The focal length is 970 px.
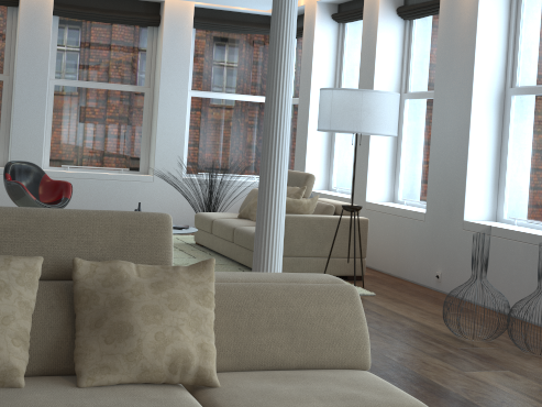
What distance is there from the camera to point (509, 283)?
7.67 metres

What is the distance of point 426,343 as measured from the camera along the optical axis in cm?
636

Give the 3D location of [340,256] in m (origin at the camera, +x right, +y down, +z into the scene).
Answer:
(0.64, 0.49, 9.03)

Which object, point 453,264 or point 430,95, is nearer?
point 453,264

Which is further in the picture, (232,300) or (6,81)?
(6,81)

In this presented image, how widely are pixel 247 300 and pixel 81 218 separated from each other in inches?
27.4

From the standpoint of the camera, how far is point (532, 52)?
811 centimetres

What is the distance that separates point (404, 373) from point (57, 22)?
8.74 meters

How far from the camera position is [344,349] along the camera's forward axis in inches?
150

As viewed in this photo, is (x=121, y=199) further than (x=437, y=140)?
Yes

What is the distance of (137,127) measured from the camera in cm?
1319

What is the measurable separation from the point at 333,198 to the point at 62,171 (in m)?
3.75

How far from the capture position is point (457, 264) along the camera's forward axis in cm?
845

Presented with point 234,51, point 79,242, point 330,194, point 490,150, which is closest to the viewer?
point 79,242

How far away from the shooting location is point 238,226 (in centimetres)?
978

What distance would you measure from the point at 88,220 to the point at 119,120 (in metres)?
9.62

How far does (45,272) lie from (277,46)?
2.82 metres

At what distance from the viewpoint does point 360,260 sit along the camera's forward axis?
909 cm

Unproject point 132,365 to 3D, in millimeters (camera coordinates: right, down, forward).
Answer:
(-463, 543, 3341)

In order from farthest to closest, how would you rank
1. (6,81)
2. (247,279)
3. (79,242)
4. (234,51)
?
1. (234,51)
2. (6,81)
3. (247,279)
4. (79,242)

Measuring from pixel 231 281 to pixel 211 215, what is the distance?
695cm

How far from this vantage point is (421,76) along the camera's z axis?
394 inches

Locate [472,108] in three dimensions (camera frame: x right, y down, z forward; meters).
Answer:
(1.74, -0.82, 8.32)
